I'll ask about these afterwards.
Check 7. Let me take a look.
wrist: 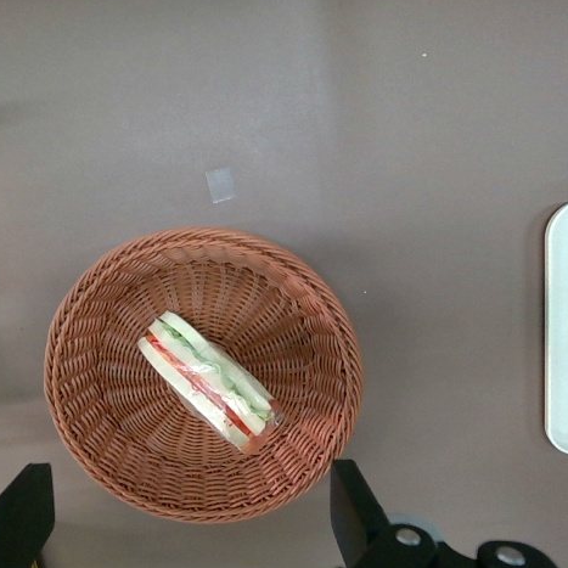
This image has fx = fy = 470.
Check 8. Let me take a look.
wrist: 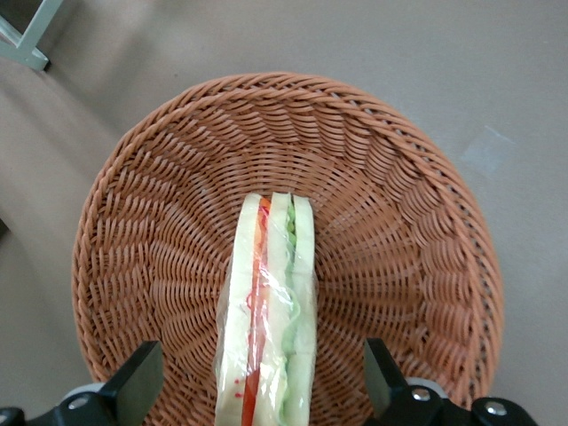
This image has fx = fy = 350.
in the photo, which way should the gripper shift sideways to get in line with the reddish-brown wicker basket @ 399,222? right
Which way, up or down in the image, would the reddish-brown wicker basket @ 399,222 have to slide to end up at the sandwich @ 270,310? down
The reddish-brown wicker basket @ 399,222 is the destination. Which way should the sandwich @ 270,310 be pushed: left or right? right
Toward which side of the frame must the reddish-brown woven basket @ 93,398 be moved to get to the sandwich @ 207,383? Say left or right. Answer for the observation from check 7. right
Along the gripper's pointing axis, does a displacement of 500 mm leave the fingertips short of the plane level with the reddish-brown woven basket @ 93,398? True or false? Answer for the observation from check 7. False.
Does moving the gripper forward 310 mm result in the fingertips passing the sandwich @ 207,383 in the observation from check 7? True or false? True.
